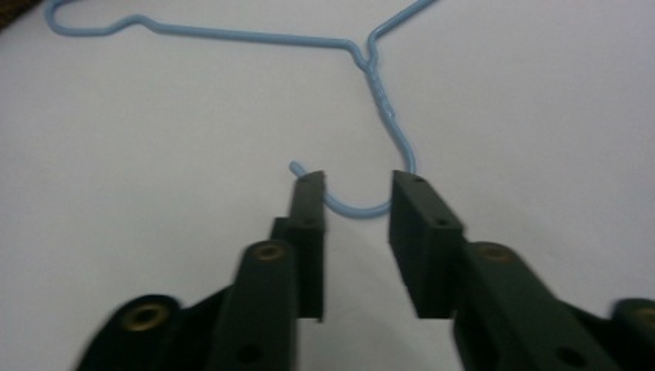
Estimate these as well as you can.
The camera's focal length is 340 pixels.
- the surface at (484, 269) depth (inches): 2.6
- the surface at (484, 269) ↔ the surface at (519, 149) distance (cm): 11.8
